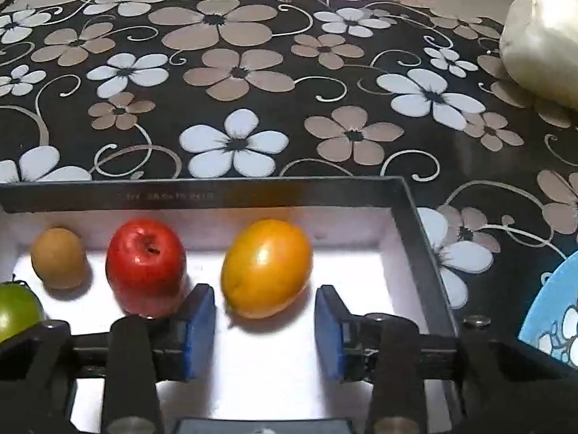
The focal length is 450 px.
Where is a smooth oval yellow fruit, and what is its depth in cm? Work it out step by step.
Location: (266, 268)
Opposite edges: (256, 320), (276, 219)
Span in pixels = √((276 − 256)² + (320 − 219)²) = 103 px
True span ≈ 3.8 cm
Depth = focal length × true span ÷ span in pixels = 450 × 3.8 ÷ 103 = 16.6 cm
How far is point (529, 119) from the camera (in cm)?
28.5
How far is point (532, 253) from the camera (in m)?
0.20
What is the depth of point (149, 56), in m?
0.31
